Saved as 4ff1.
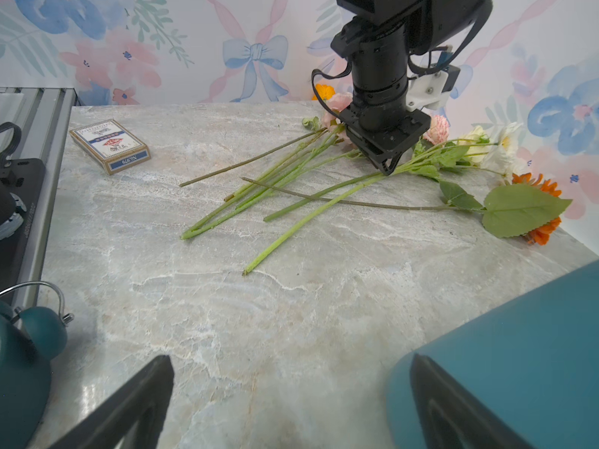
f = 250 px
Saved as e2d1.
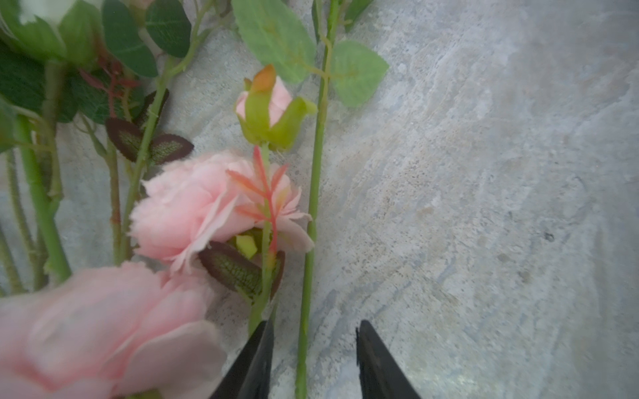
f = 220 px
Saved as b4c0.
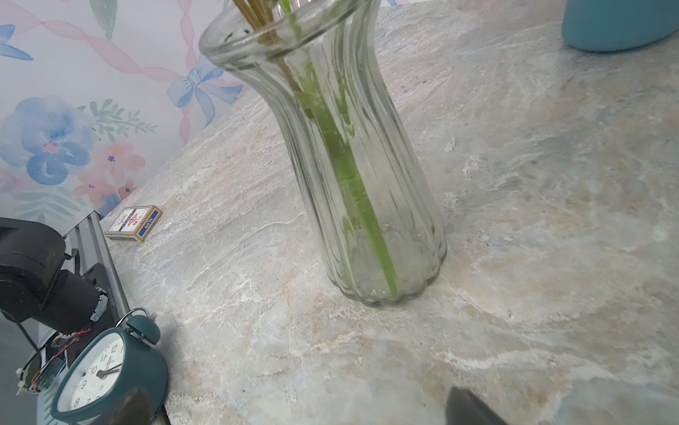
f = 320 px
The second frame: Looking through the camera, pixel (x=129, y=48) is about 104mm away.
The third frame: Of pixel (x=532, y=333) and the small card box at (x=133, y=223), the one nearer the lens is pixel (x=532, y=333).
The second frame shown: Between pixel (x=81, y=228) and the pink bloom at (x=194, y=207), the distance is 114mm.
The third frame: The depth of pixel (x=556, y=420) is 195mm.
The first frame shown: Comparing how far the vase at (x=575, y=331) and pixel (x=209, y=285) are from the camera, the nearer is the vase at (x=575, y=331).
